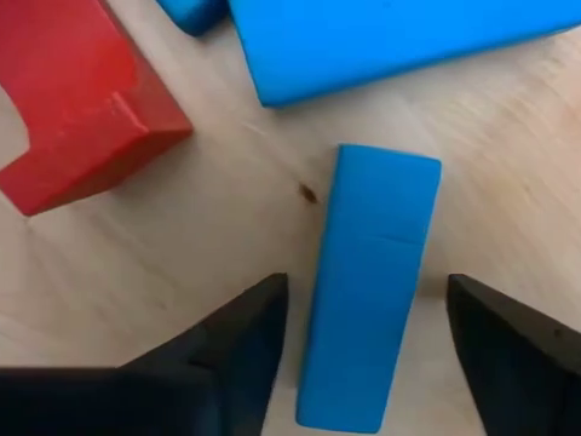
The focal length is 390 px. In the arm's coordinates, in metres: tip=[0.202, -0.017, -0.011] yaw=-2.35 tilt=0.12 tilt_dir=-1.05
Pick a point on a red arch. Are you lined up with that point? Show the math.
Red arch: at (68, 103)
Going straight down, the gripper lands at: (368, 286)
Error right in the picture ≈ -0.064 m
Error up in the picture ≈ 0.048 m
Picture right, in the arm's axes = (cos(yaw), sin(yaw)) = (cos(-2.35), sin(-2.35)) = (-0.703, -0.711)
Picture up, in the arm's axes = (-sin(yaw), cos(yaw)) = (0.711, -0.703)
Move = error right * picture right + error up * picture up = -0.064 * (-0.703, -0.711) + 0.048 * (0.711, -0.703) = (0.079, 0.012) m
New position = tip + move = (0.202, -0.017) + (0.079, 0.012) = (0.281, -0.005) m
Length of the move = sqrt(0.079^2 + 0.012^2) = 0.080 m
Lined up (within 0.02 m)? 0.080 >= 0.02, so no
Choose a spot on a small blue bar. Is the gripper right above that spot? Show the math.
Small blue bar: at (372, 285)
Going straight down, the gripper lands at: (368, 286)
Error right in the picture ≈ 0.000 m
Error up in the picture ≈ 0.006 m
Picture right, in the arm's axes = (cos(yaw), sin(yaw)) = (cos(-2.35), sin(-2.35)) = (-0.703, -0.711)
Picture up, in the arm's axes = (-sin(yaw), cos(yaw)) = (0.711, -0.703)
Move = error right * picture right + error up * picture up = 0.000 * (-0.703, -0.711) + 0.006 * (0.711, -0.703) = (0.004, -0.004) m
New position = tip + move = (0.202, -0.017) + (0.004, -0.004) = (0.206, -0.021) m
Length of the move = sqrt(0.004^2 + (-0.004)^2) = 0.006 m
Lined up (within 0.02 m)? 0.006 < 0.02, so yes
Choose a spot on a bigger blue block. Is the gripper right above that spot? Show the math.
Bigger blue block: at (407, 36)
Going straight down, the gripper lands at: (368, 286)
Error right in the picture ≈ 0.005 m
Error up in the picture ≈ 0.061 m
Picture right, in the arm's axes = (cos(yaw), sin(yaw)) = (cos(-2.35), sin(-2.35)) = (-0.703, -0.711)
Picture up, in the arm's axes = (-sin(yaw), cos(yaw)) = (0.711, -0.703)
Move = error right * picture right + error up * picture up = 0.005 * (-0.703, -0.711) + 0.061 * (0.711, -0.703) = (0.040, -0.046) m
New position = tip + move = (0.202, -0.017) + (0.040, -0.046) = (0.242, -0.063) m
Length of the move = sqrt(0.040^2 + (-0.046)^2) = 0.061 m
Lined up (within 0.02 m)? 0.061 >= 0.02, so no
